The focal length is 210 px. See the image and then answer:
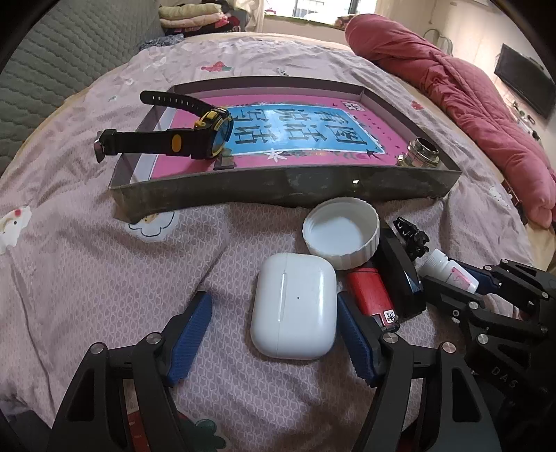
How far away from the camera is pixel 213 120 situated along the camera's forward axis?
0.428 ft

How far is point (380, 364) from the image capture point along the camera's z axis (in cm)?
6.3

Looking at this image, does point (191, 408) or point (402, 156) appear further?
point (402, 156)

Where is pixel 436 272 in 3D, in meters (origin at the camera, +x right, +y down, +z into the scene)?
(0.113, 0.024, 0.117)

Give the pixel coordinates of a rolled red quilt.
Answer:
(451, 87)

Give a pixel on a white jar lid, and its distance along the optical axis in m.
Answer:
[342,236], 0.128 m

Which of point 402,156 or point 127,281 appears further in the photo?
point 402,156

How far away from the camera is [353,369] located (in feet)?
0.313

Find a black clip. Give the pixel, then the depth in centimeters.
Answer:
(411, 236), 14.2 centimeters

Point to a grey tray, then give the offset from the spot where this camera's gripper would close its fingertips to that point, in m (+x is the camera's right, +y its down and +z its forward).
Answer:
[278,187], offset (0.003, -0.066, -0.001)

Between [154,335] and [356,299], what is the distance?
109 millimetres

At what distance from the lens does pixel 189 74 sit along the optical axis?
1.062 ft

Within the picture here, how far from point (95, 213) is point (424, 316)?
0.829 feet

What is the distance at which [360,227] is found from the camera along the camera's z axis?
0.416ft

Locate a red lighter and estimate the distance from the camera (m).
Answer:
(372, 295), 0.114 m

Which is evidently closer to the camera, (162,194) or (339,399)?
(339,399)

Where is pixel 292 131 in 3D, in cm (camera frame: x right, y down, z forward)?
(1.8, -10.9, 19.8)

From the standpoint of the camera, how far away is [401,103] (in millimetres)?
332

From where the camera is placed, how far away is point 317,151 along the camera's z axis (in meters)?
0.180

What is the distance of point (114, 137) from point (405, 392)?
8.08 inches

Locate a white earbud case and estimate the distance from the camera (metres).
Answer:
(295,306), 0.101 metres

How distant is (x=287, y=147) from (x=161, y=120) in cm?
14.8

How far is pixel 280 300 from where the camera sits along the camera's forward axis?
10.4 centimetres
